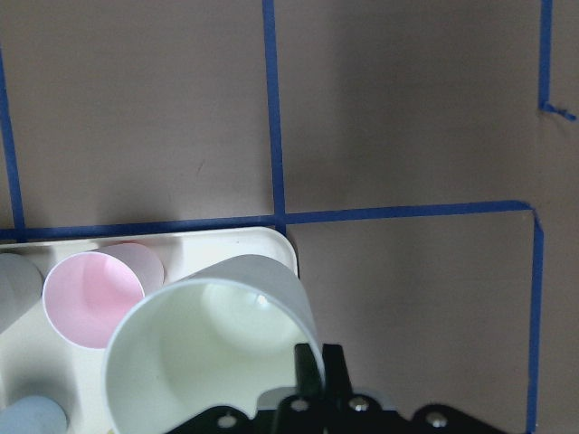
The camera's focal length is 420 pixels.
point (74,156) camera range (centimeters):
37.4
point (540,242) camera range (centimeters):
39.1
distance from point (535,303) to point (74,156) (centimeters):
44.8
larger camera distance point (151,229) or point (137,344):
point (151,229)
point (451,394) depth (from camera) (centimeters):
41.3
